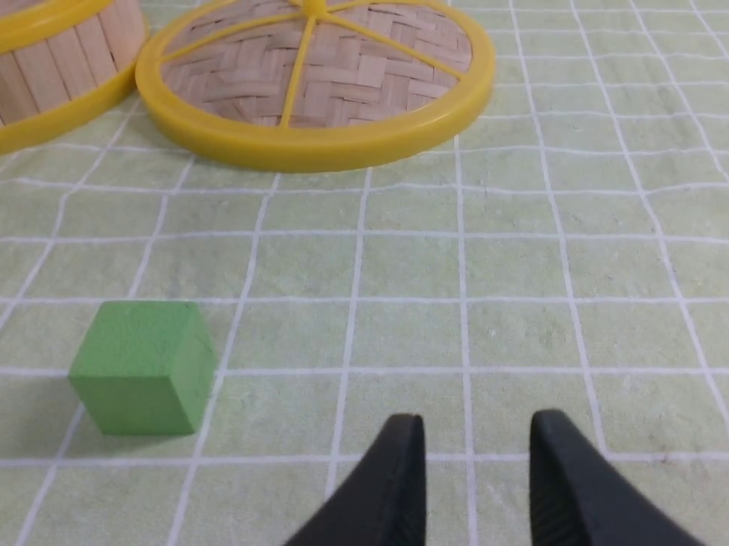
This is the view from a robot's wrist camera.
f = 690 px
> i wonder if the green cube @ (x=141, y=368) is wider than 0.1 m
no
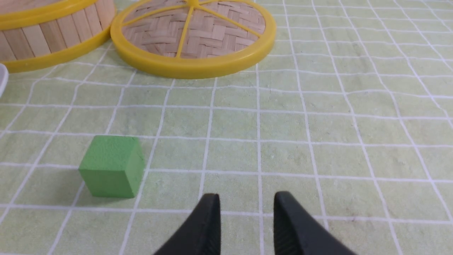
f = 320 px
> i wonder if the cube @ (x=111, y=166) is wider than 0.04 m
yes
